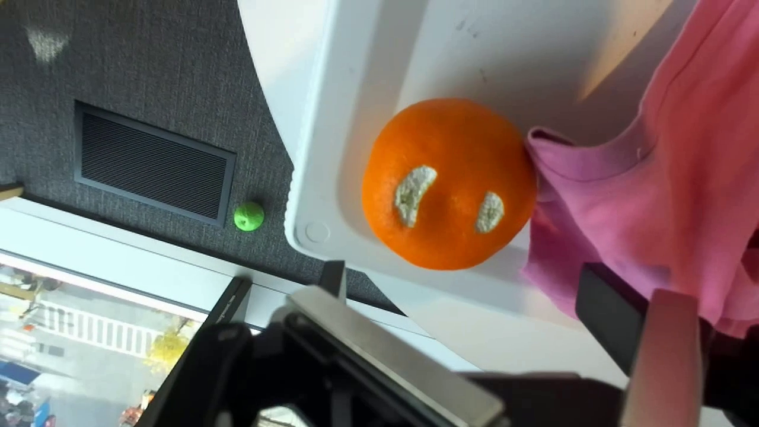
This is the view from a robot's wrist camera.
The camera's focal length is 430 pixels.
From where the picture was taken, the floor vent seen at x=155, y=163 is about 1.22 metres away.
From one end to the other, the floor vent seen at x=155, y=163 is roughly 0.45 metres.
